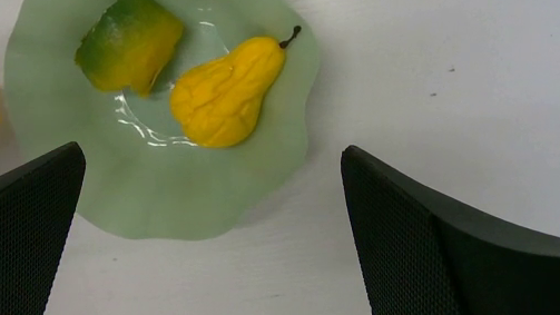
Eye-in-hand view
Question: The green-and-yellow fruit near (126, 49) width?
[A] 0.12m
[B] 0.03m
[C] 0.01m
[D] 0.06m
Answer: D

Question: Could you estimate how far the green-and-yellow fruit near (126, 49) is from the camera?
[A] 0.08m
[B] 0.30m
[C] 0.16m
Answer: B

